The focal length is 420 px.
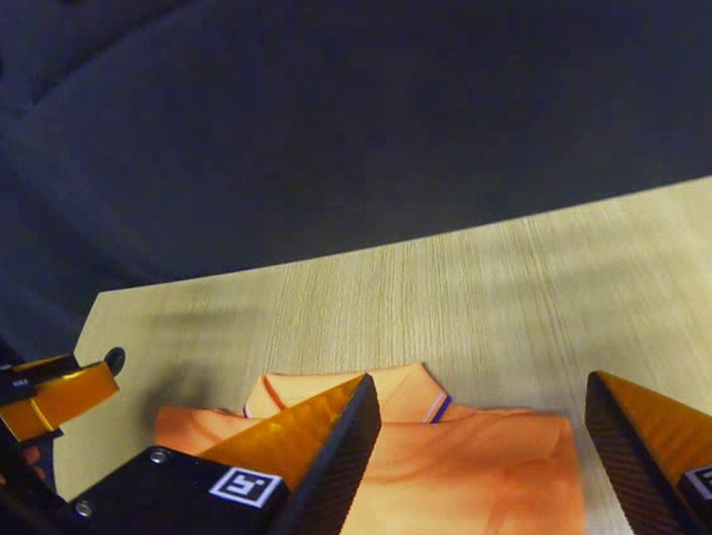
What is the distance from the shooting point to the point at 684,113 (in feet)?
0.708

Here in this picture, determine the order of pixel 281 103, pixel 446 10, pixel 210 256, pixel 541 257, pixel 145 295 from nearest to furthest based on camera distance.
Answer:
pixel 446 10, pixel 281 103, pixel 541 257, pixel 210 256, pixel 145 295

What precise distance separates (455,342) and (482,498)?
0.135 metres

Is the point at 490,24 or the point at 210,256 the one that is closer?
the point at 490,24

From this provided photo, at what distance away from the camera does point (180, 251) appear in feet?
1.461

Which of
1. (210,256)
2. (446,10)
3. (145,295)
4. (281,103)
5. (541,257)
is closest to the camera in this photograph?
(446,10)

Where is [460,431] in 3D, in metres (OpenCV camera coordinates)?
(0.060, 0.123, 0.242)

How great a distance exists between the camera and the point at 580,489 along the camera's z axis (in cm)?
18.8

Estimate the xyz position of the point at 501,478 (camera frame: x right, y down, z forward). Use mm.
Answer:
(76, 149, 210)

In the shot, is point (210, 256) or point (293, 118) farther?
point (210, 256)

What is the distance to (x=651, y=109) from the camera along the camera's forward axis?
8.68 inches

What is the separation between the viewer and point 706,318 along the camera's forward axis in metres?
0.213

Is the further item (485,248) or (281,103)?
(485,248)

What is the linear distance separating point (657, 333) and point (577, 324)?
61 millimetres

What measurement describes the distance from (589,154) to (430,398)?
244mm

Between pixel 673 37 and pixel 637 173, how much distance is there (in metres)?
0.150

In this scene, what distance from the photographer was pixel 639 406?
100 millimetres

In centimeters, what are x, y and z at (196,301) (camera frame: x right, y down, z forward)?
(-19.0, 4.9, 45.8)

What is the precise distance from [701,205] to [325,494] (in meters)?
0.384

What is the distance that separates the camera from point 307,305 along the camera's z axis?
0.386 meters

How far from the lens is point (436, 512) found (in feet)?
0.689

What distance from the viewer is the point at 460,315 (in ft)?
1.029

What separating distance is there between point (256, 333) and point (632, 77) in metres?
0.399
